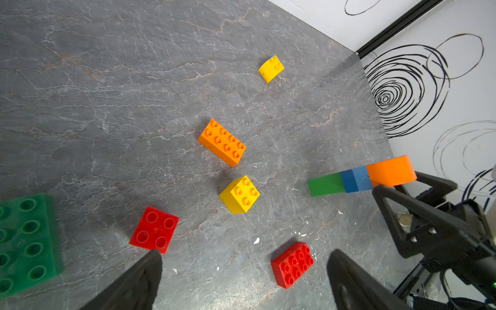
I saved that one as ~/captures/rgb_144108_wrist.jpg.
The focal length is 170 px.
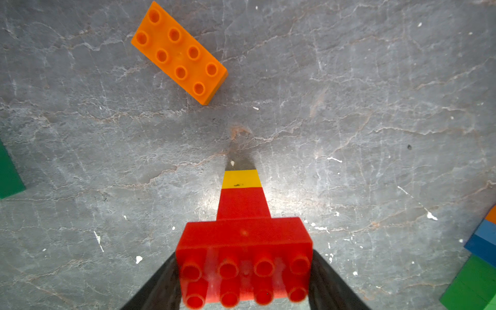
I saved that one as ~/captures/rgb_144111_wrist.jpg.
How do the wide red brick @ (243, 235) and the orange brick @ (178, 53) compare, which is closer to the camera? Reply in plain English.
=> Going with the wide red brick.
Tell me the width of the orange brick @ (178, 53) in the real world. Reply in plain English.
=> Just about 32 mm.
